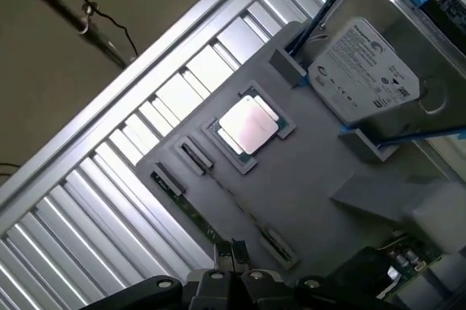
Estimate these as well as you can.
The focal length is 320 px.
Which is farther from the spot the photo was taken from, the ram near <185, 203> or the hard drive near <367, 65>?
The farther one is the ram.
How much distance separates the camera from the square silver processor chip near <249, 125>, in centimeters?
Roughly 28.1 cm.
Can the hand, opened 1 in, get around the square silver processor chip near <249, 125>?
No.
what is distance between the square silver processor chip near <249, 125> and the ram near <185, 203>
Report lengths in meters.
Roughly 0.089 m in a straight line.
